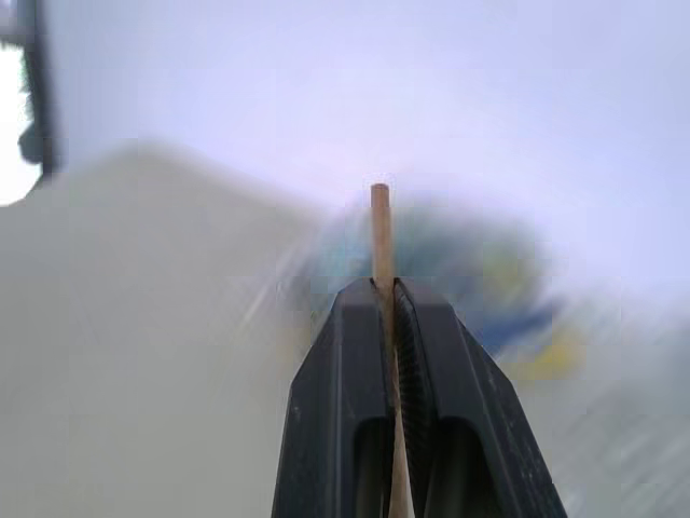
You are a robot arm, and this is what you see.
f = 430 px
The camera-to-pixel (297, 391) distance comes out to 65 mm.
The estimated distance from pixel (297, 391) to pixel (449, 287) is 360 mm.
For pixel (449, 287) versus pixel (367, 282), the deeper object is pixel (449, 287).
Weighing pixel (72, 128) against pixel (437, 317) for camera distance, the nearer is pixel (437, 317).
